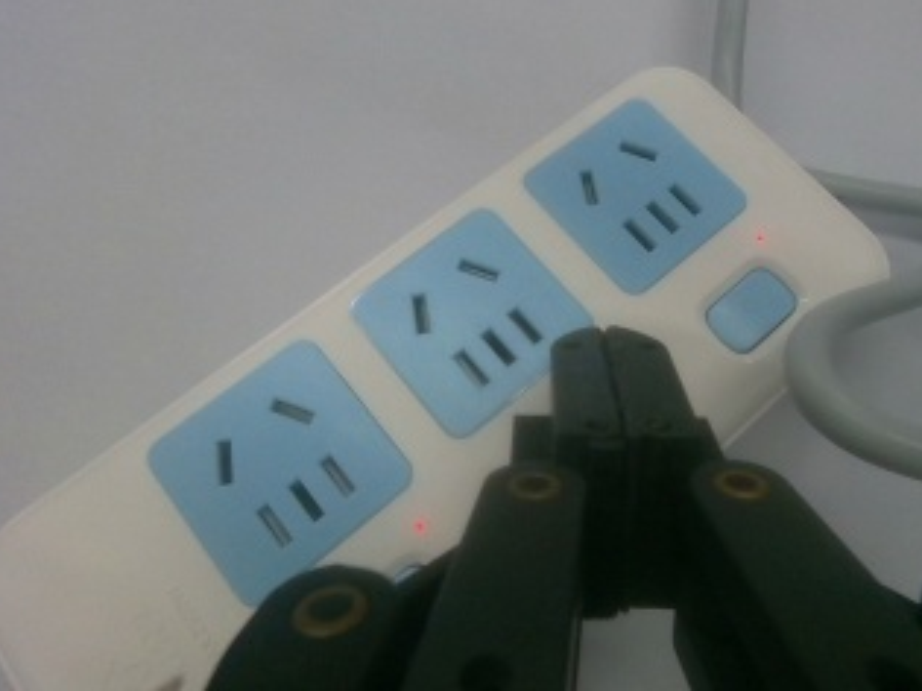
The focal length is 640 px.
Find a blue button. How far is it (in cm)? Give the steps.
Position in the image: (750, 308)
Opposite edges: (729, 289), (770, 330)
Span in pixels = √((770 − 729)² + (330 − 289)²) = 58 px
True span ≈ 1.1 cm
Distance from the camera = focal length × true span / span in pixels = 640 × 1.1 / 58 = 12.1 cm
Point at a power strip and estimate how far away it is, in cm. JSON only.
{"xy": [408, 370], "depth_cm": 11.3}
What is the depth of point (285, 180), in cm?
15.8
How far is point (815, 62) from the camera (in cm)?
17.7
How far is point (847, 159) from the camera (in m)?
0.168
